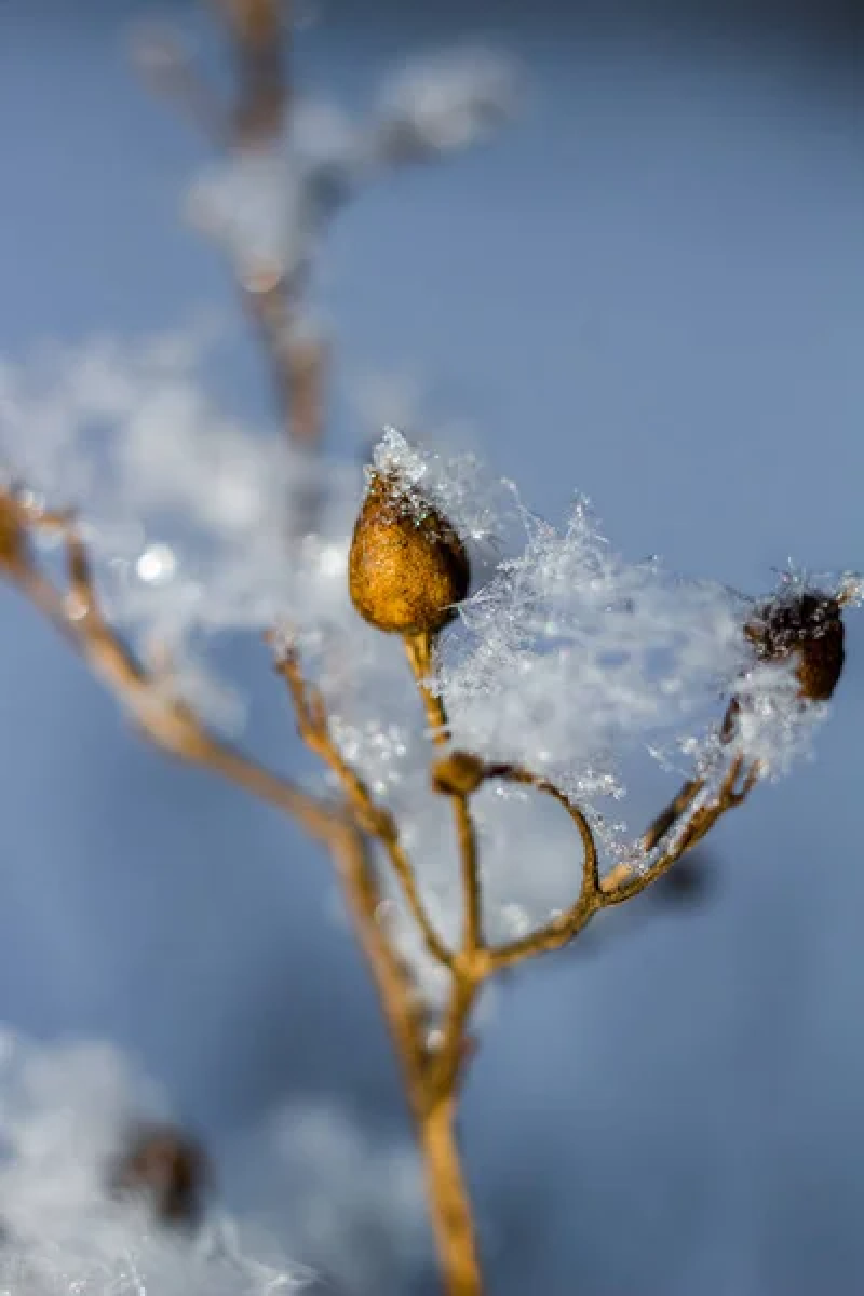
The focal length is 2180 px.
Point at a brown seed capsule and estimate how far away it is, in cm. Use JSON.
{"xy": [405, 562], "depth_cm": 8.7}
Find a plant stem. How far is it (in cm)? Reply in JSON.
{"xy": [450, 1202], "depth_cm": 10.1}
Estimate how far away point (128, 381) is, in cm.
14.3
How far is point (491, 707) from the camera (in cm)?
8.9
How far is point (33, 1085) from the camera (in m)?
0.115
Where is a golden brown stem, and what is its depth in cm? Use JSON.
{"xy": [459, 800], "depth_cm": 9.0}
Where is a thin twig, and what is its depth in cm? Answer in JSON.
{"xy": [359, 798], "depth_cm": 9.4}
